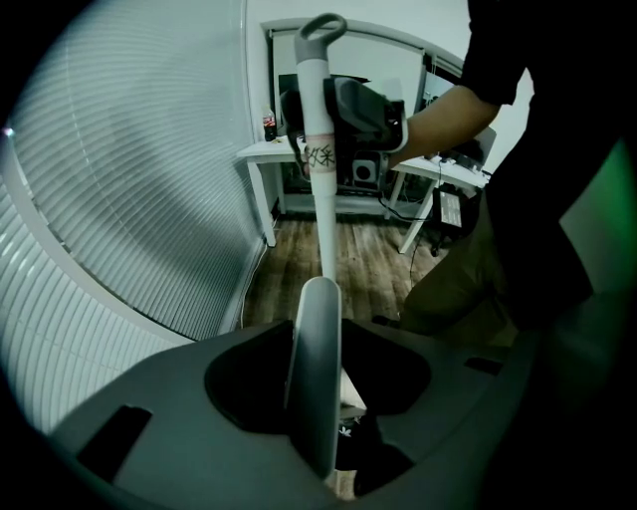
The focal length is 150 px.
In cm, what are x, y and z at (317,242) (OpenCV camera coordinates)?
(0.6, -7.9, 123.6)

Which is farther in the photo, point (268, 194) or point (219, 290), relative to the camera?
point (268, 194)

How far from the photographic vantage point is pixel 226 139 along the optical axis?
589 mm

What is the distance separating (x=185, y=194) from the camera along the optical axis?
0.427m

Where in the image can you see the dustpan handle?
[315, 398]

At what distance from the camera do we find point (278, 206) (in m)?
1.480

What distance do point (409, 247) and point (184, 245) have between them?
1.539m

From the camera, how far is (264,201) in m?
0.898

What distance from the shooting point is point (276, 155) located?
2.182 feet

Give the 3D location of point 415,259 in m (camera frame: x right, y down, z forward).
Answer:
(0.841, 0.063, 1.136)

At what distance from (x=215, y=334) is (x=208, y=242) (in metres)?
0.459

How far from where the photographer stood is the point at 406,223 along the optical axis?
1.460 meters

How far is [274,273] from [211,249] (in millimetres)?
484

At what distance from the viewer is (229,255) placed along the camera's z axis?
760 mm

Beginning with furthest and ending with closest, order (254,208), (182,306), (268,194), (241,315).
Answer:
(268,194)
(254,208)
(241,315)
(182,306)

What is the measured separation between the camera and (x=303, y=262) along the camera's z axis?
1098mm

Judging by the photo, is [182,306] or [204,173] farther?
[204,173]

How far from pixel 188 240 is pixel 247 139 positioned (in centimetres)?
74.6
